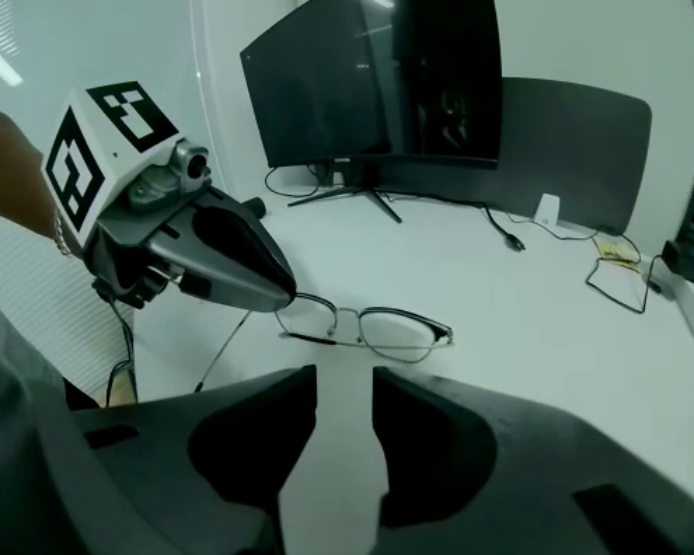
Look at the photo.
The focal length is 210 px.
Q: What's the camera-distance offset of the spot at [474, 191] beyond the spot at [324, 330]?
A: My estimate is 7.4 in.
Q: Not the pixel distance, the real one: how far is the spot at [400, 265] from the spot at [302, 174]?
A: Close to 24.3 in.
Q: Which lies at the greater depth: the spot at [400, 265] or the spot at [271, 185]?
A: It would be the spot at [271, 185].
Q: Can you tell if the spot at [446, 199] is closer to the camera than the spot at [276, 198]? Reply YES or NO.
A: YES
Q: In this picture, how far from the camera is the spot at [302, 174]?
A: Approximately 28.2 in.
